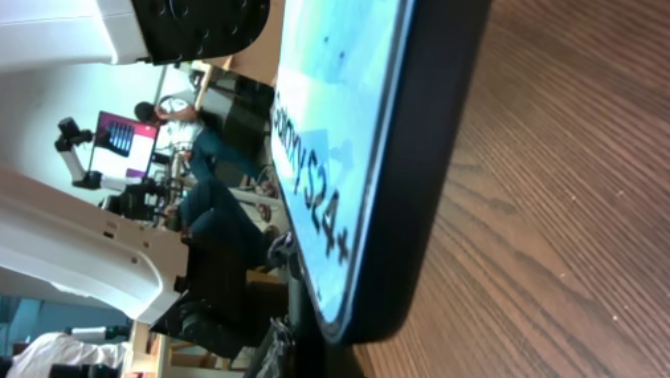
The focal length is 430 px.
- With the phone at <348, 112> as zero, what's the depth of the surface at <204, 199>? No need to be exact.
- approximately 208 centimeters
- I'm checking: the surface at <483, 72> further than 20 centimeters from the camera? True or false?
- true
- Find out if the surface at <535, 64> is farther than 20 centimeters from the camera
True or false?
- true
